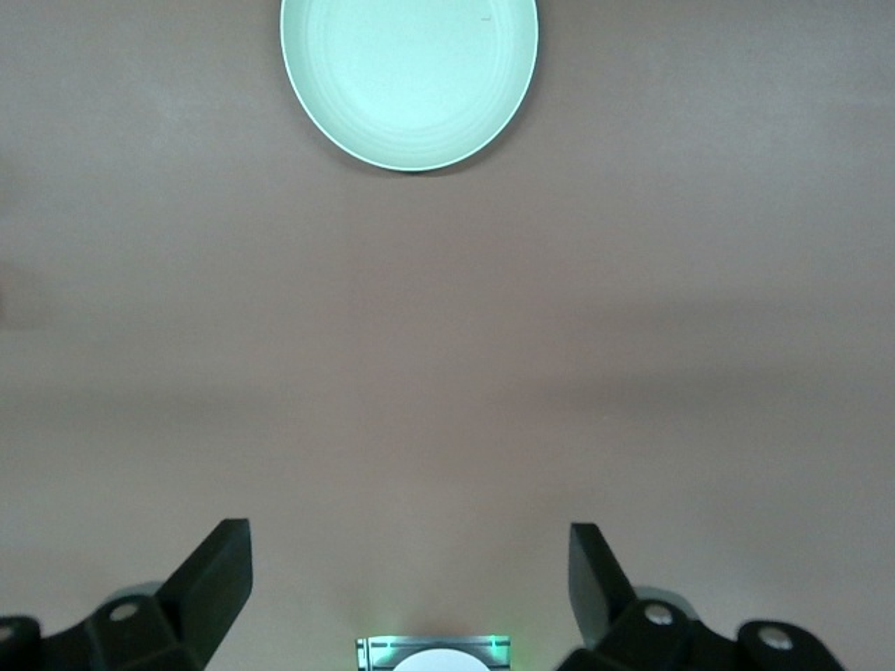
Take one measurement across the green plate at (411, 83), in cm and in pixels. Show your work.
Real size ≈ 21.2 cm
Edge pixels: (292, 85), (527, 85)
Size in pixels = 527 − 292 = 235 px
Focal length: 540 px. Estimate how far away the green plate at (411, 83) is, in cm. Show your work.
Depth = focal length × real size ÷ size in pixels = 540 × 21.2 ÷ 235 = 48.7 cm
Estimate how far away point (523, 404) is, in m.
0.590
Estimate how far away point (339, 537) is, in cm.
63.5
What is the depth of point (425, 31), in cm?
49.0
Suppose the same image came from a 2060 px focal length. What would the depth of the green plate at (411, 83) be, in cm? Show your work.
Depth = focal length × real size ÷ size in pixels = 2060 × 21.2 ÷ 235 = 185.8 cm
